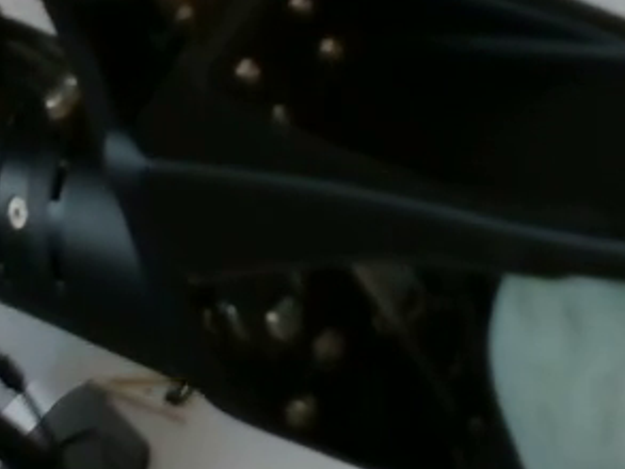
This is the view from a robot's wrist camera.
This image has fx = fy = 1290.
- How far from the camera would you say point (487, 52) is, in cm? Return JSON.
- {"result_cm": 16.9}
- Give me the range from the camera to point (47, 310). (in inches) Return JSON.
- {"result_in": 9.4}
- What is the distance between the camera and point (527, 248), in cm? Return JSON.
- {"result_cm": 14.5}
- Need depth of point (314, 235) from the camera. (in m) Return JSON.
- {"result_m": 0.159}
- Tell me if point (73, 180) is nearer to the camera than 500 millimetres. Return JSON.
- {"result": true}
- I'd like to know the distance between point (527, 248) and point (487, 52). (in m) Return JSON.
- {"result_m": 0.035}
